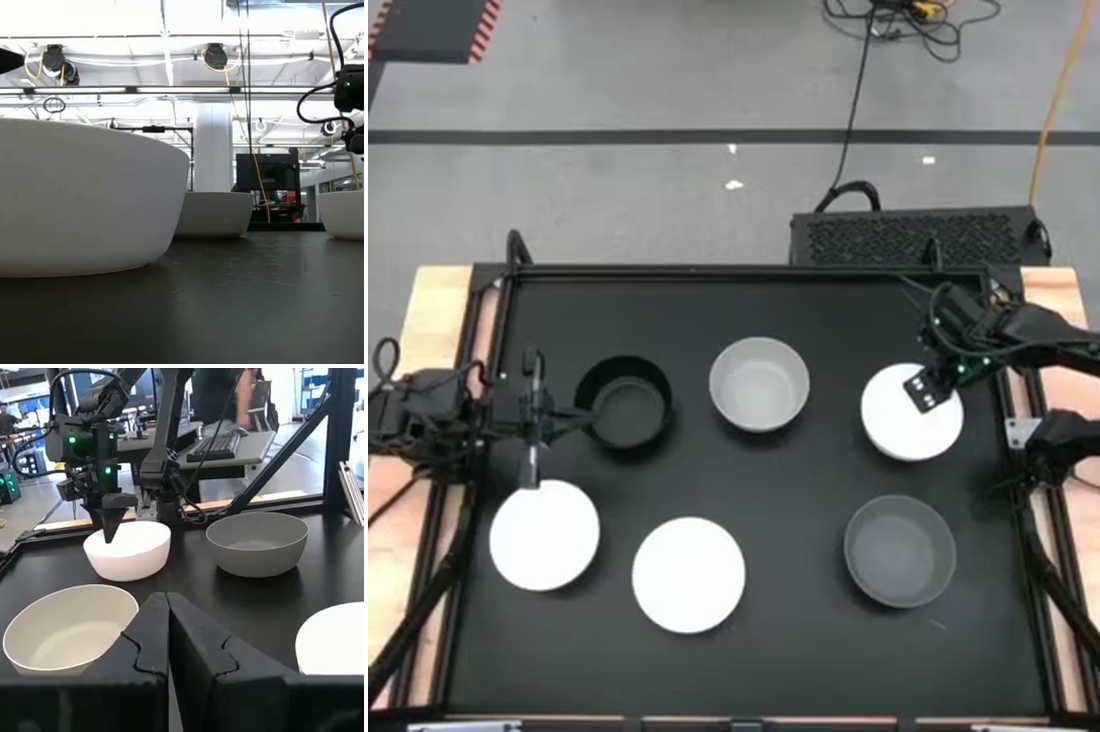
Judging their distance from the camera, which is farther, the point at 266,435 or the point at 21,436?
the point at 21,436

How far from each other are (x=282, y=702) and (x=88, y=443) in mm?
566

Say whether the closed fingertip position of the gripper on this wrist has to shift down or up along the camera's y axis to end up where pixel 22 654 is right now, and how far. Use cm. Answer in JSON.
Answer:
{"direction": "down", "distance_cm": 10.6}

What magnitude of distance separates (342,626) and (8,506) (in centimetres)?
514.6

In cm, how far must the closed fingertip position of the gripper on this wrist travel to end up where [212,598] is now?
40.1

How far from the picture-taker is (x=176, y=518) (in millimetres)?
773

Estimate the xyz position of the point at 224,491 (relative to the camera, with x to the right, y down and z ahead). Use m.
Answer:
(0.144, -0.202, 1.168)

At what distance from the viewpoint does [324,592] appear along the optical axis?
49.1 cm

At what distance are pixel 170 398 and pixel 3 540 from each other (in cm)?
322.1

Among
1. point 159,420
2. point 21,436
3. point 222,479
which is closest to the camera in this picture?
point 159,420

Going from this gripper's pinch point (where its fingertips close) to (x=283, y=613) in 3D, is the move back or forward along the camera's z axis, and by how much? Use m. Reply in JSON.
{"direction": "forward", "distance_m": 0.348}

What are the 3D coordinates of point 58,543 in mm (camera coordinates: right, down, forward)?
(-304, -16, 770)

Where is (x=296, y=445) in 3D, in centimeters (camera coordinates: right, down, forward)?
(24.0, -22.2, 73.3)

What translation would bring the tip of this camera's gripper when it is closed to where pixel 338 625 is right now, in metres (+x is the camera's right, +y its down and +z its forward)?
(0.163, 0.057, 0.247)

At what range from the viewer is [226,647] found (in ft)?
0.229

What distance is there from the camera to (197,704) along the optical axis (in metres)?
0.072

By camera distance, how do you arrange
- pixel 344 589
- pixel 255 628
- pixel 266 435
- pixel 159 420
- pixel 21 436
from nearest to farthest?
pixel 255 628 → pixel 344 589 → pixel 159 420 → pixel 266 435 → pixel 21 436

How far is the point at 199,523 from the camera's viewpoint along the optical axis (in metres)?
0.766

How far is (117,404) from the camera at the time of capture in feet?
1.851

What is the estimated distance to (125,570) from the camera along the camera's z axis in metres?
0.545

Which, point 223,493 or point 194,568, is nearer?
point 194,568

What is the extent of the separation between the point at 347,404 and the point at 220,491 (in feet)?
1.692

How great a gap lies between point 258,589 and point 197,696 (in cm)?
45.6

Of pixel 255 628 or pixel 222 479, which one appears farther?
pixel 222 479

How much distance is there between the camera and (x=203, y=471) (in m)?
1.150

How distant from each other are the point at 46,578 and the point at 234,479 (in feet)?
2.473

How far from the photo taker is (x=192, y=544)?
0.687 meters
